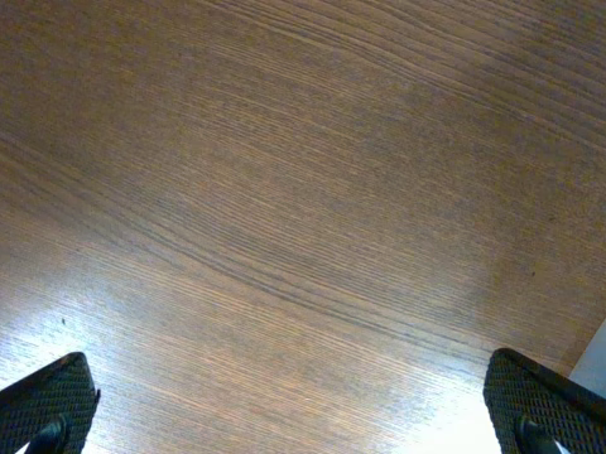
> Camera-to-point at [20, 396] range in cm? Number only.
7.0
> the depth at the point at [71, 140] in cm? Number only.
26.8
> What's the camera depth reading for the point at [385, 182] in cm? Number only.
26.2
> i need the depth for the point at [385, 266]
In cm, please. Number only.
27.4
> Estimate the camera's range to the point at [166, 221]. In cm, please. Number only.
27.6
